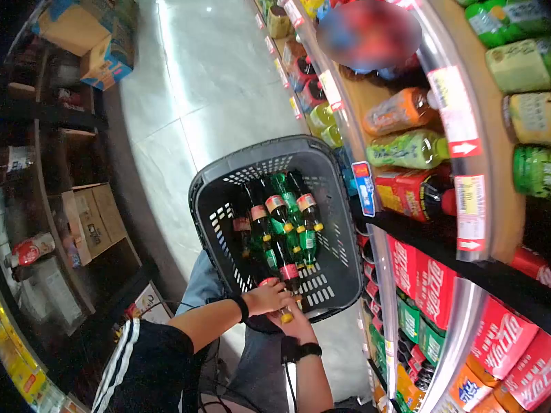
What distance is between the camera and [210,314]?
29.6 cm

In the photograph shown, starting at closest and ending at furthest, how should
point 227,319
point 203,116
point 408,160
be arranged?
point 408,160
point 227,319
point 203,116

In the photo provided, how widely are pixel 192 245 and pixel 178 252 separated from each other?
4.09 inches

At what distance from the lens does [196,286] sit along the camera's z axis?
1.742 feet

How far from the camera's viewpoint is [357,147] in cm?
43.1

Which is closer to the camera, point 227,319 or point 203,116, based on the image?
point 227,319

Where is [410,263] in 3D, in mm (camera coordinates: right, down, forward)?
(282, 119, 368)

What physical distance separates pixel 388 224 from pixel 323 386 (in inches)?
15.28

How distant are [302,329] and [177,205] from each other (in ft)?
2.447

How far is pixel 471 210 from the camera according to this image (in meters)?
0.161

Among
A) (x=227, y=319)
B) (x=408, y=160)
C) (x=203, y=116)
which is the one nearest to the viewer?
(x=408, y=160)

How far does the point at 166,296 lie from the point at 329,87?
1116mm

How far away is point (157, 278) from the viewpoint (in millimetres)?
906

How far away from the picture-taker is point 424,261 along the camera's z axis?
1.008 feet

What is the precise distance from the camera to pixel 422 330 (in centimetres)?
36.8

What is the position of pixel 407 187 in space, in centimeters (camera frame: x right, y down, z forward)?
(22.4, -3.4, 31.2)

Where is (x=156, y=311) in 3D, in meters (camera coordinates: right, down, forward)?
(-0.553, 0.472, 0.769)

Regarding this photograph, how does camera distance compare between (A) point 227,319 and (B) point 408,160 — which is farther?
(A) point 227,319

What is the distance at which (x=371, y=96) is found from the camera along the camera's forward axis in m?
0.405

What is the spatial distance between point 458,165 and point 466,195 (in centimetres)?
3.6

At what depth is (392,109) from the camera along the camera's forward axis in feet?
0.953

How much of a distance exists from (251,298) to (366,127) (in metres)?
0.448
